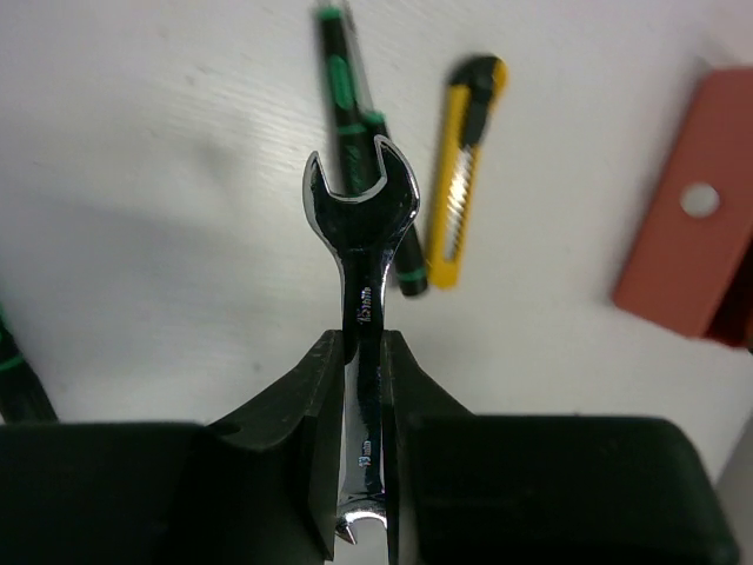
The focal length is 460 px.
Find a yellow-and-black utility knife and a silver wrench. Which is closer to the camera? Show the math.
Yellow-and-black utility knife: at (467, 165), depth ≈ 25.4 cm
Silver wrench: at (361, 236), depth ≈ 12.9 cm
Compare the depths: 12.9 < 25.4
Closer to the camera: silver wrench
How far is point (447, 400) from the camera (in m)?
0.088
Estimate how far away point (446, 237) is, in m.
0.263
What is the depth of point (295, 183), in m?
0.215
